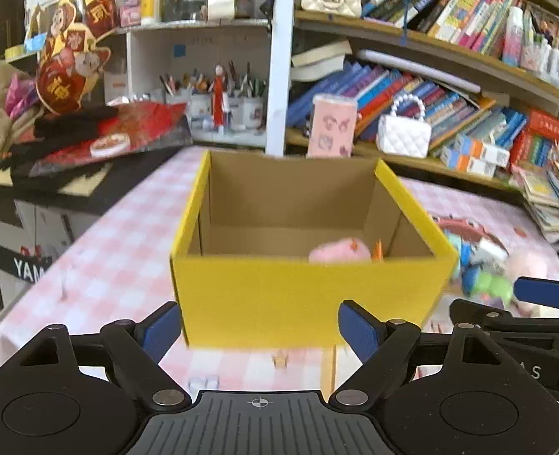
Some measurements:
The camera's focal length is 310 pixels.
Which is nearest the camera out of the point at <53, 90> and the point at <471, 9>? Answer in a sentence.
The point at <471, 9> is nearer the lens.
Checking: how far is the point at <209, 266> from my camera right now? Tell me briefly.
Roughly 217 mm.
What is the depth value of the point at <189, 219>? Tell me briefly.
Roughly 259 mm.
quick q: the point at <78, 381> farther from cam than the point at <51, 69>?
no
Between the point at <485, 133> and the point at <51, 69>, what's the distance? Tell me briefly.
About 1127 mm, straight-line.
